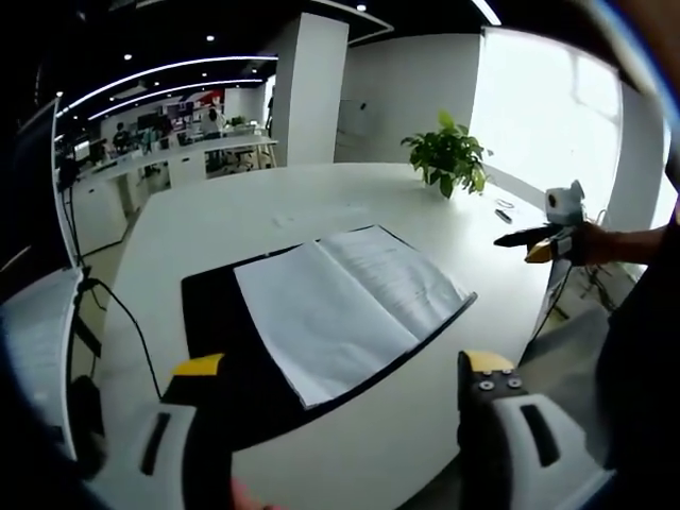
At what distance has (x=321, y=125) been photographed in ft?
8.70

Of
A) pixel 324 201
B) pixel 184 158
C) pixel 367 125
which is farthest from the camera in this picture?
pixel 367 125

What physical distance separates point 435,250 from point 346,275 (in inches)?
10.18

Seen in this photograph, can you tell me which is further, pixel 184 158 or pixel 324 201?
pixel 184 158

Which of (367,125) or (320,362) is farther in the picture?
(367,125)

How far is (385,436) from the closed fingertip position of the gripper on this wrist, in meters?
0.17

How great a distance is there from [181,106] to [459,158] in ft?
16.96

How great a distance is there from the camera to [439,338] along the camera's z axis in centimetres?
30.8

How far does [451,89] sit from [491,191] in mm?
1657

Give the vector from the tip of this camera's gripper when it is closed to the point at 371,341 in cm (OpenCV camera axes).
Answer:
(3.6, 6.2, 17.6)

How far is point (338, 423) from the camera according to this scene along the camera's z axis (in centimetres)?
19.8

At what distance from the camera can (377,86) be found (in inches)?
103.49

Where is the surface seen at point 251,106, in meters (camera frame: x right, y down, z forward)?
(-2.854, -4.593, 5.434)

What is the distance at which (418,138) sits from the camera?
917mm

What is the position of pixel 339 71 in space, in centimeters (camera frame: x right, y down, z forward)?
(-4.8, -244.2, 225.9)

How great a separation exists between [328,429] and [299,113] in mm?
2988

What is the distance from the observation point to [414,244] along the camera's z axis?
53.5cm

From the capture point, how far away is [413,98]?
231.0 centimetres

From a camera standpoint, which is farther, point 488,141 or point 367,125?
point 367,125

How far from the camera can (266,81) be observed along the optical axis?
5064 mm

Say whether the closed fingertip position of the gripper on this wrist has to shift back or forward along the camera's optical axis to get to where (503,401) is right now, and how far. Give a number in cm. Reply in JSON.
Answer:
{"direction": "back", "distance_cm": 6.3}

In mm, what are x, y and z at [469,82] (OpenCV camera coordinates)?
(1450, -1982, 1689)

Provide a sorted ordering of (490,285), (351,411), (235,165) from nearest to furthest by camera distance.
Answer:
(351,411), (490,285), (235,165)

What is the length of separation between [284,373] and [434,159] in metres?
0.91

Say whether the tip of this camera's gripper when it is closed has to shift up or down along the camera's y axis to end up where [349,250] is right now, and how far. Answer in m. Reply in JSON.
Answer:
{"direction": "up", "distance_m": 0.067}

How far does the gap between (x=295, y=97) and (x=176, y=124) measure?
10.245ft

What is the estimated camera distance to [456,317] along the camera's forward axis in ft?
1.13
